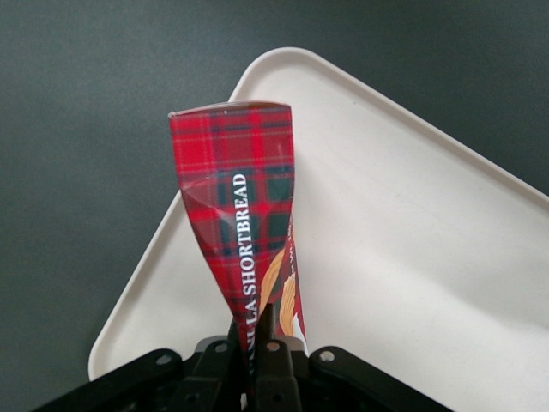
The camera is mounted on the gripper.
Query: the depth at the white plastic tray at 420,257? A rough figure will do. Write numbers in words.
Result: Twenty-three centimetres.
